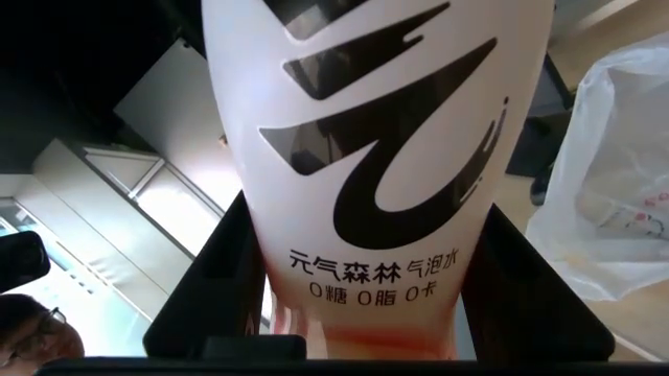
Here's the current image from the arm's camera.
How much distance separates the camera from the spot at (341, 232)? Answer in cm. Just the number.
7.1
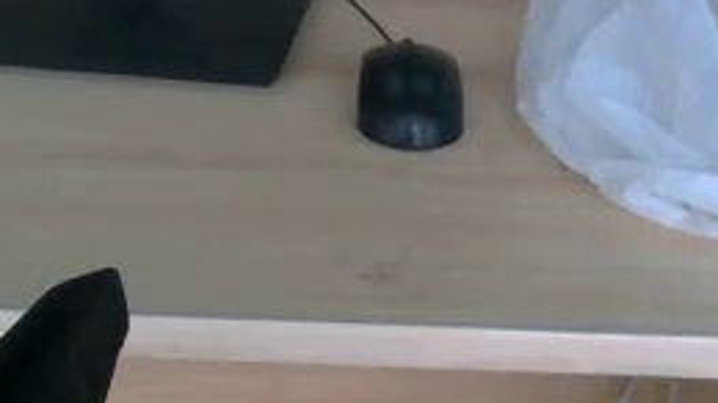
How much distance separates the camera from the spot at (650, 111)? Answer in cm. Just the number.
39.6
